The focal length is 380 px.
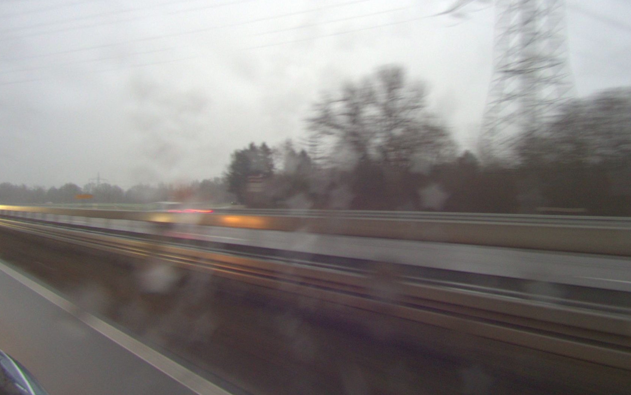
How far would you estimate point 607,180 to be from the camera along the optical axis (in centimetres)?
2251

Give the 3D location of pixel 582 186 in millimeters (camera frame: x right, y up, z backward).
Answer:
(16857, 699, -23346)

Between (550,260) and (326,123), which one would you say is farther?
(326,123)

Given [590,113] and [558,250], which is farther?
[590,113]

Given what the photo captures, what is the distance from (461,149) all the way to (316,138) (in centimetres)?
3479

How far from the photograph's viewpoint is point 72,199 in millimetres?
45500

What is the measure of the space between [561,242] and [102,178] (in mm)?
52702

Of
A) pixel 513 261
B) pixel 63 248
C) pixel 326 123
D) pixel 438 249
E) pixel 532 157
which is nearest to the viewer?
pixel 513 261

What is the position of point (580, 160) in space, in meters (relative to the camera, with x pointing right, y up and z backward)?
(16.35, 2.23, -22.83)

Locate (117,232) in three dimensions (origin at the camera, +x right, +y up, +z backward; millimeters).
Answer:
(-4299, -734, -8236)

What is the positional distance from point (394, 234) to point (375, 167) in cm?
4170

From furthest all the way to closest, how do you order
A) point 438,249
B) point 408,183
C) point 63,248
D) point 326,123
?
point 326,123
point 408,183
point 63,248
point 438,249

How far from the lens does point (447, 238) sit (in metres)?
3.08

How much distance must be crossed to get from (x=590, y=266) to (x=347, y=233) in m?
2.02

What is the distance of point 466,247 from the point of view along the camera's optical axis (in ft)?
9.69

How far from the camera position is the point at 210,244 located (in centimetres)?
1955

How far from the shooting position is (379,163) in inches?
1748

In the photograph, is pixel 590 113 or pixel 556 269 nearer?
pixel 556 269

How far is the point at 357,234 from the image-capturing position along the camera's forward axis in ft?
12.2

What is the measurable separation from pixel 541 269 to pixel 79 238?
9.29m

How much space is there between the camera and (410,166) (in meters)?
40.7

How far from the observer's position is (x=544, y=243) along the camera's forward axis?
2616 millimetres

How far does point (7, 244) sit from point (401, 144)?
33.7 metres
